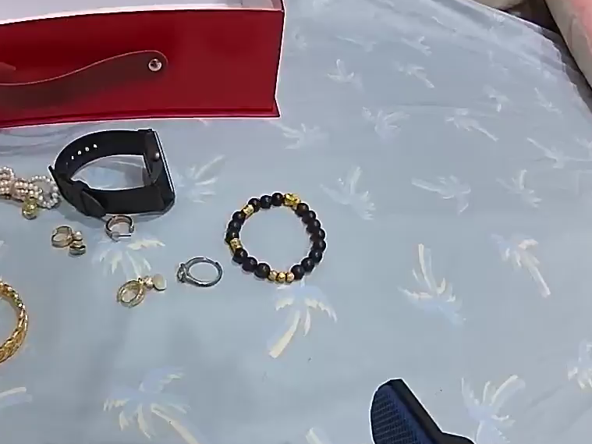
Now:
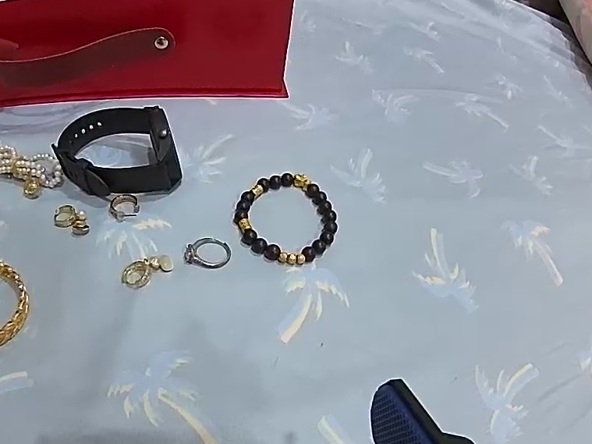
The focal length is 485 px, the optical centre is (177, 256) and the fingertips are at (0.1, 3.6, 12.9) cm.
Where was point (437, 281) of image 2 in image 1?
[423, 296]
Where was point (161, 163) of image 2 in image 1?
[154, 184]
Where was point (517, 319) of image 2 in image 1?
[504, 331]
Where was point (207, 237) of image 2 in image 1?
[199, 256]
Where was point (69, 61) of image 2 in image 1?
[65, 83]
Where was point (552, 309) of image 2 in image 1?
[540, 320]
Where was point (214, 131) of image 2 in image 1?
[207, 152]
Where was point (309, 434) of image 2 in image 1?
out of view
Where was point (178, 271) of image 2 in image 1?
[171, 290]
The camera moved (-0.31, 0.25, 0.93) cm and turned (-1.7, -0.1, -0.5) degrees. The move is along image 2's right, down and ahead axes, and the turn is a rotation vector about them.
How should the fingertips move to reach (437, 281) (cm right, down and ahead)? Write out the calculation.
Match in image 1: (423, 296)
Lens distortion: too large to triangulate
Depth by eye ≈ 24.7 cm
Right of the camera ≈ 14.7 cm
Down from the camera ≈ 1.4 cm
Offset = (right, down, depth) − fingertips = (14.7, 1.4, 24.7) − (0.1, 3.6, 12.9) = (14.6, -2.2, 11.8) cm
Is that point where the fingertips would close? no
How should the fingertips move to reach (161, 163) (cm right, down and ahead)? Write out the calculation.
Match in image 1: (154, 184)
Lens distortion: small
Corrected for the turn = (154, 184) rotated by (1.7, 0.1, 0.5) degrees = (155, 169)
Shift in x = 155 − 161 = -6 px, too small to triangulate
Depth by eye ≈ 27.1 cm
Right of the camera = (x − centre x) × depth ÷ focal length = (161 − 177) × 27.1 ÷ 485 = -0.9 cm
Down from the camera = (y − centre y) × depth ÷ focal length = (163 − 256) × 27.1 ÷ 485 = -5.2 cm
Offset = (right, down, depth) − fingertips = (-0.9, -5.2, 27.1) − (0.1, 3.6, 12.9) = (-1.0, -8.8, 14.2) cm
Is that point where the fingertips would close? no
